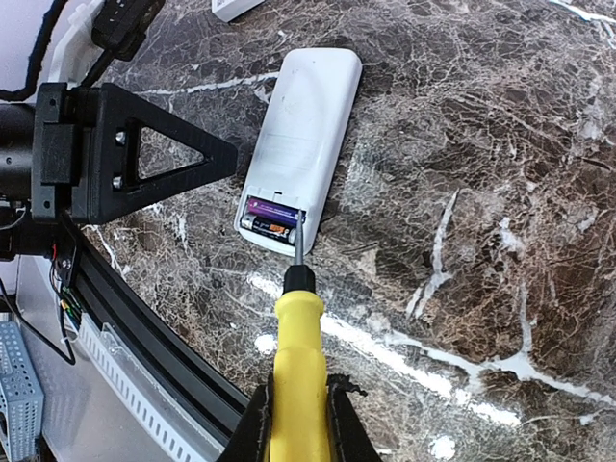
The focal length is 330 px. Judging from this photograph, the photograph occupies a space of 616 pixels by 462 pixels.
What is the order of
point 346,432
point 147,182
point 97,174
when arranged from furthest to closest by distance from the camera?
point 147,182, point 97,174, point 346,432

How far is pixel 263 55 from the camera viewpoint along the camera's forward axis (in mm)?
234

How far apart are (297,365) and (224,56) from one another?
259 millimetres

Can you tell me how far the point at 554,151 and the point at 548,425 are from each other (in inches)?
5.86

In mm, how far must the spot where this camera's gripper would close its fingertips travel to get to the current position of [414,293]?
99

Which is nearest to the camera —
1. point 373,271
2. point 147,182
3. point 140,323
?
point 147,182

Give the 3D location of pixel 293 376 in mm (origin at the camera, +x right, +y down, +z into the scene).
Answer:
(-2, 43, 91)

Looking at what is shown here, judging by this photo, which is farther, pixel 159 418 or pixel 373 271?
pixel 159 418

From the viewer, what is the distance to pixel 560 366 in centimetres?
12.5

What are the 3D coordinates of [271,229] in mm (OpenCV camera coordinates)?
(-16, -1, 200)

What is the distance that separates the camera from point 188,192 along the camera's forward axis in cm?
25.7

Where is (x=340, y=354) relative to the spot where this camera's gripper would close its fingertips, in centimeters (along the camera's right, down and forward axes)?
(2.4, 2.1, 9.2)

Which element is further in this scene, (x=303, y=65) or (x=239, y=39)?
(x=239, y=39)

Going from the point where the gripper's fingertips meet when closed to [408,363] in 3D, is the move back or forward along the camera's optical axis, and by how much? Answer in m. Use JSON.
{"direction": "forward", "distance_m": 0.072}

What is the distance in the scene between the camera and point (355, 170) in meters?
0.19

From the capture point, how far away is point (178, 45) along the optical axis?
29.2cm

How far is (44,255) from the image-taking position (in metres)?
0.37

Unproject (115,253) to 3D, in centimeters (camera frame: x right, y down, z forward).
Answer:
(-19.0, 2.3, 30.6)

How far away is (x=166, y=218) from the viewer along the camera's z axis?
26.9 centimetres

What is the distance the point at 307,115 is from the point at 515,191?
0.12 m

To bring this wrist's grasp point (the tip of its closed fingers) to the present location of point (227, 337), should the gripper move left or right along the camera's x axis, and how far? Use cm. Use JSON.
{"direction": "left", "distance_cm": 5.2}

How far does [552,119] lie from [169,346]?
31.9 centimetres

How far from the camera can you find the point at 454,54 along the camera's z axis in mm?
164

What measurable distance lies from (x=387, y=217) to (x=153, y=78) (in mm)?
288

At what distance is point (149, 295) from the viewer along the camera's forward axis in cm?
27.3

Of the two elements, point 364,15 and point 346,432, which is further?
point 364,15

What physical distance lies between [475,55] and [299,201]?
14.0 cm
